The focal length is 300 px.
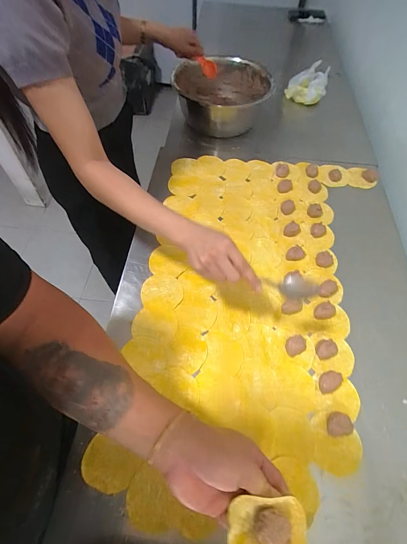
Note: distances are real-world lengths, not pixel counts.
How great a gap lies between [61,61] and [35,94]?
6.1 centimetres

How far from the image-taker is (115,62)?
0.558 meters

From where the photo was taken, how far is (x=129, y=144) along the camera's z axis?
80.4 centimetres

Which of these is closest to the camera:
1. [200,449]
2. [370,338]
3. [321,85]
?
[200,449]

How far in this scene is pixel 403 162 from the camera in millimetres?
956

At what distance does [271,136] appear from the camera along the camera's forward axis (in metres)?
0.975

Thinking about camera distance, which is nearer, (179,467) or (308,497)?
(179,467)

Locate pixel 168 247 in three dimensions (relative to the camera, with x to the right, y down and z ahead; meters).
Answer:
(-0.078, -0.054, 0.665)

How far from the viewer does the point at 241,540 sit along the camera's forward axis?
11.80 inches

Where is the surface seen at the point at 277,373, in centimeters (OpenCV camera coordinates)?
(12.8, 17.5, 51.2)

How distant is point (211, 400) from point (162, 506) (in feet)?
0.508

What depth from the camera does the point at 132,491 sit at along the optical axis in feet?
1.374

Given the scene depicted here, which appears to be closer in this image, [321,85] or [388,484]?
[388,484]

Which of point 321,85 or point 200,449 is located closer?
point 200,449

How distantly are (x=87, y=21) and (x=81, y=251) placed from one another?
4.935ft

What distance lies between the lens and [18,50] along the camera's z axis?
0.394m

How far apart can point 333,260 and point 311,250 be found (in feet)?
0.167

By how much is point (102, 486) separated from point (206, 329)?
0.280 meters

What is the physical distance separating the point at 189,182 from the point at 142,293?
0.330 metres

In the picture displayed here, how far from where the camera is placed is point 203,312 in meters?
0.573

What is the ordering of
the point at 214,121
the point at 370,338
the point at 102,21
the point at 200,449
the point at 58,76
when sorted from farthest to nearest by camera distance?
the point at 214,121
the point at 370,338
the point at 102,21
the point at 58,76
the point at 200,449

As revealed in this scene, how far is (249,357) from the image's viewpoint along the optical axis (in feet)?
1.727

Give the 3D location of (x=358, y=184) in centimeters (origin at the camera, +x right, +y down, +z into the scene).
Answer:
(40.9, -23.2, 78.6)
